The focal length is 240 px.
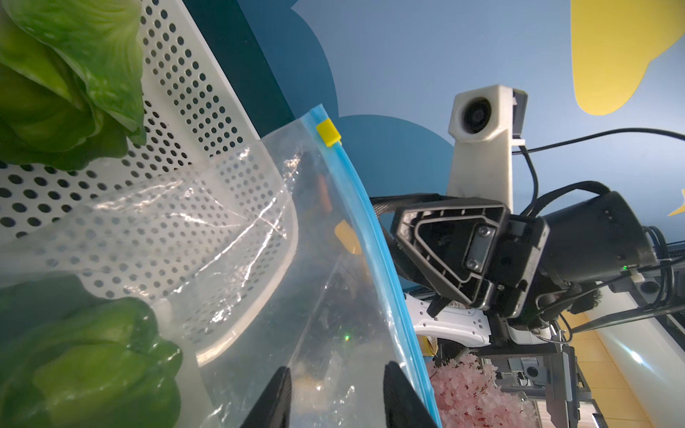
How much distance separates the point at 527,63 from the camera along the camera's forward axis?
1.370ft

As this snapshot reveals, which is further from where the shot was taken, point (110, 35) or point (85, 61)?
point (110, 35)

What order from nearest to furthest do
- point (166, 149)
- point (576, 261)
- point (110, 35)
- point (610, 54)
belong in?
point (110, 35) < point (576, 261) < point (166, 149) < point (610, 54)

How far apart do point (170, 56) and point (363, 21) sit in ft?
1.13

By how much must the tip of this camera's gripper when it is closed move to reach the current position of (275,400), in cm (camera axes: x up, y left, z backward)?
(0.3, 1.9, 2.3)

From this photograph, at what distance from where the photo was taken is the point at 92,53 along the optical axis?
150mm

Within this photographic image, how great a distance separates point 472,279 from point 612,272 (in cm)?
12.0

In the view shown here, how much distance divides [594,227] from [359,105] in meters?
0.45

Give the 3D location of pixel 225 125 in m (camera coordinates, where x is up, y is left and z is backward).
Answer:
(0.120, 0.136, -0.290)

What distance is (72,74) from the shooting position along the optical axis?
0.14 m

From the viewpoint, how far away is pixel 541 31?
393 millimetres

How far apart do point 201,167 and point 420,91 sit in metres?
0.42

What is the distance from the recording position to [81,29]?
0.15 metres

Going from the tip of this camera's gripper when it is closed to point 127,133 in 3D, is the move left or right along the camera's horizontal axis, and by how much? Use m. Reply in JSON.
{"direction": "left", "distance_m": 0.159}

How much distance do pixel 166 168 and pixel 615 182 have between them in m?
0.78

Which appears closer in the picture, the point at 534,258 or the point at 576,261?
the point at 534,258

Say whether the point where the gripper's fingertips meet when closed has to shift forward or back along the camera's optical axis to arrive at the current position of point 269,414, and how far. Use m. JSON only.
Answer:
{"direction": "back", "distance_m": 0.028}

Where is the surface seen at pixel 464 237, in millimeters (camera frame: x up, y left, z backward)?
(-4, -88, -166)

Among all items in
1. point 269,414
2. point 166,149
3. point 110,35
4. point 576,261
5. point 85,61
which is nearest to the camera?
point 269,414

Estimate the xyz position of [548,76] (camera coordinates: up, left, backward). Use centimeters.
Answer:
(25.5, -36.8, -41.9)

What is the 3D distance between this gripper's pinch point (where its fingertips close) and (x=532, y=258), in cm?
14.9

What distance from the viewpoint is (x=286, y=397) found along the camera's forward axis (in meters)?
0.08

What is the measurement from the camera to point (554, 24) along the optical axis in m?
0.38

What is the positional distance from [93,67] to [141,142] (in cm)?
5.5

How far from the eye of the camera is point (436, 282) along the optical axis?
16.0cm

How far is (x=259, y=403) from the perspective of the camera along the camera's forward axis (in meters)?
0.07

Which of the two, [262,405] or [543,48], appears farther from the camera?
[543,48]
